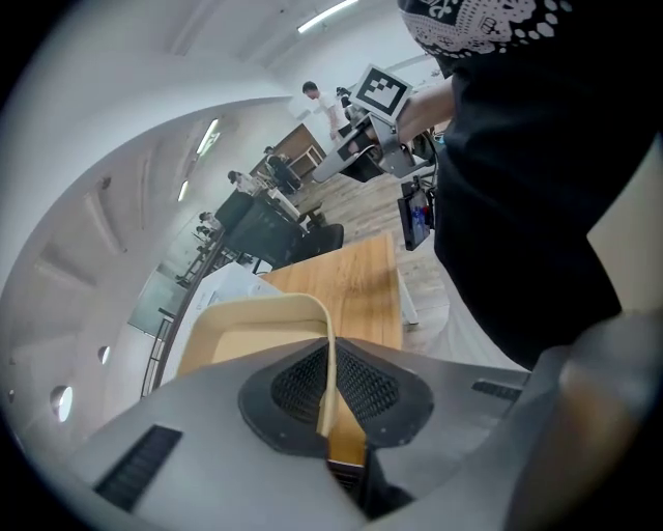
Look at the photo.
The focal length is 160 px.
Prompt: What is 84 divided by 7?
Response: 12

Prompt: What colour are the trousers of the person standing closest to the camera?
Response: Black

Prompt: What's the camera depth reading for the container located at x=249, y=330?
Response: Around 158 mm.

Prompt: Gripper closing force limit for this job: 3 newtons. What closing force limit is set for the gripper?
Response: 3 newtons

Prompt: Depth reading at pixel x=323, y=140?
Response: Around 3911 mm.

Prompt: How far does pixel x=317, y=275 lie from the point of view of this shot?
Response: Around 547 mm.

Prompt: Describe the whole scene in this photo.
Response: A fisheye view from a gripper shows its dark textured fingers closed on the rim of a pale tray by a table. A person in dark clothes stands close by on the right with another device that carries a black and white square marker. Behind them is a bright room with white walls, strip lights, desks, chairs and several other people.

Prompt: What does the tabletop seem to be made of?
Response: It seems to be made of wood, or something with a wood finish.

